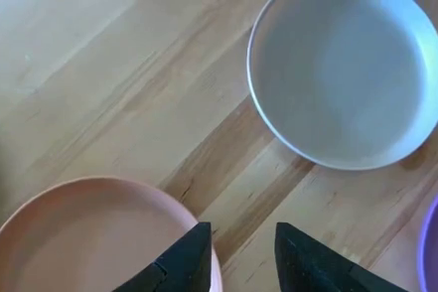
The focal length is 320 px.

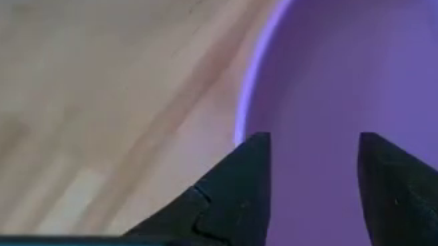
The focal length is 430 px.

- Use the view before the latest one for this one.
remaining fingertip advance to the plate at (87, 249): 5.3 inches.
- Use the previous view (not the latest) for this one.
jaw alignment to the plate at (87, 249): Left by 4.7 inches, down by 3.5 inches.
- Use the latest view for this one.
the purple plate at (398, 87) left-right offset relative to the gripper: Right by 2.1 inches.
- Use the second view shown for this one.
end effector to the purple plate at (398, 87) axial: 4.7 inches.
